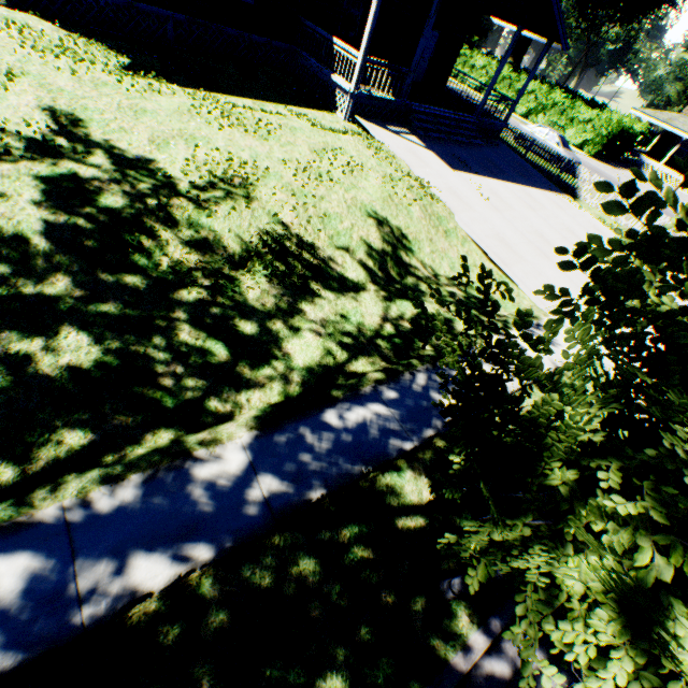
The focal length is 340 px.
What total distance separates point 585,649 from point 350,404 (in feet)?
12.5

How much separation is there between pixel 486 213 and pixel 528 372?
1207 centimetres

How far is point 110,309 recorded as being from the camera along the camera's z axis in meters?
5.04

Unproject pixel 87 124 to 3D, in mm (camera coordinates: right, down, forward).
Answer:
(-5305, -4548, 7117)

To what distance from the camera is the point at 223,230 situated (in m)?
6.59

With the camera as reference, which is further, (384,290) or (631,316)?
(384,290)

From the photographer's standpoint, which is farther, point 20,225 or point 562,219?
point 562,219

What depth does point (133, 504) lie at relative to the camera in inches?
140

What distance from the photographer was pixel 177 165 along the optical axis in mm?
7242

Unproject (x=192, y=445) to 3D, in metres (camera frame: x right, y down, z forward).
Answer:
(-1.81, 1.22, 4.12)

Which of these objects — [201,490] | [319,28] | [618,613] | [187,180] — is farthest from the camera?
[319,28]

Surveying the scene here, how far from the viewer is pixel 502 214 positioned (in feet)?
40.4

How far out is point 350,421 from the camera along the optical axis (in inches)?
197

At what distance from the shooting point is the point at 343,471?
4473 millimetres

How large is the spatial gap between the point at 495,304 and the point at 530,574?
114 centimetres

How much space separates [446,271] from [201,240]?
598 centimetres

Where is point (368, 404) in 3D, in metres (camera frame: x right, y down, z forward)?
(0.37, 0.94, 5.30)

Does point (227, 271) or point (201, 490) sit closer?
point (201, 490)

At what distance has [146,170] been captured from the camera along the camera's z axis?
22.4ft

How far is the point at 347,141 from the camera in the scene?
10992 millimetres

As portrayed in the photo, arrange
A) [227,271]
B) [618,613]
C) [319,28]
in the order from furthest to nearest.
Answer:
[319,28], [227,271], [618,613]

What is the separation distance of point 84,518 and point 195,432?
1302 mm

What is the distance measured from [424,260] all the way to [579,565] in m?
7.84
